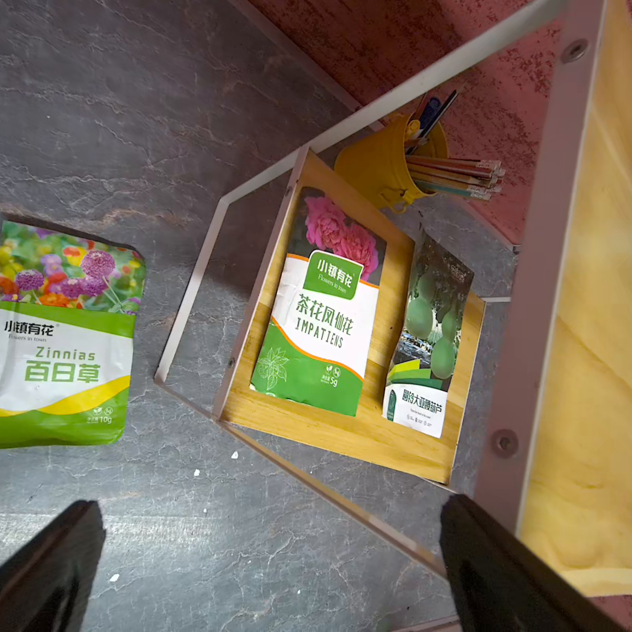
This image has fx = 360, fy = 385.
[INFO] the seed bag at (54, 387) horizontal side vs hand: left
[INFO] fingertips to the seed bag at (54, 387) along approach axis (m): 0.191
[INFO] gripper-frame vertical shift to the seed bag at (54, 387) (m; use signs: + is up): -0.109
